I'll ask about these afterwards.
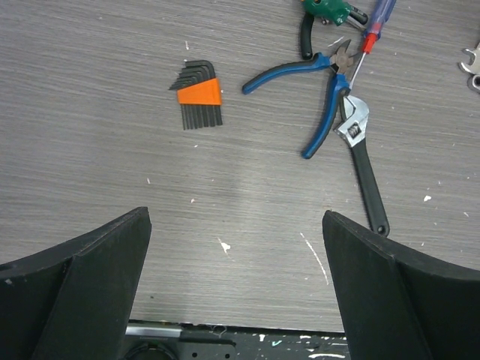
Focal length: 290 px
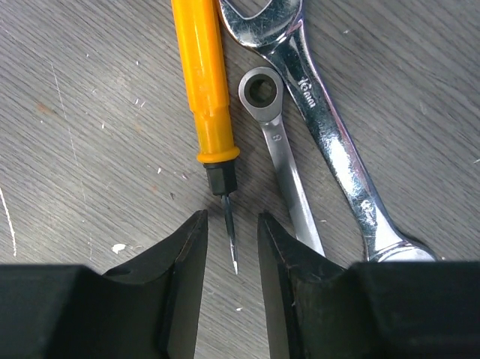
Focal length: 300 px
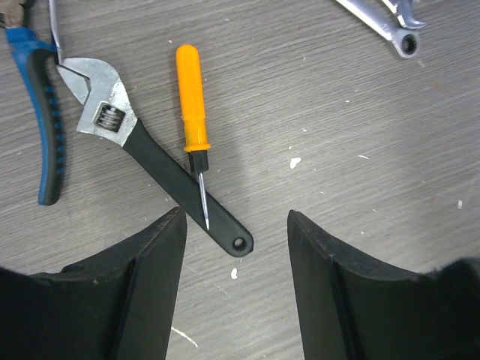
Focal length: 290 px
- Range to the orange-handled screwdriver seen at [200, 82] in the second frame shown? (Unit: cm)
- 11.5 centimeters.
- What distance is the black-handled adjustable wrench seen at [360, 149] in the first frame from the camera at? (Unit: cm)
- 37.3 centimeters.
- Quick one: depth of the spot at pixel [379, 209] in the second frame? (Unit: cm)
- 13.6 centimeters.
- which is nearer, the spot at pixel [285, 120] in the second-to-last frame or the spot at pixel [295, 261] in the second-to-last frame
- The spot at pixel [295, 261] in the second-to-last frame.
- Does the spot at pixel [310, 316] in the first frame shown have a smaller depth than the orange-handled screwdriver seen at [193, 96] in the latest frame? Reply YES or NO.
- NO.
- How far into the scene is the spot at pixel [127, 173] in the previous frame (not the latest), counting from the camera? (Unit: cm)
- 15.1 centimeters.
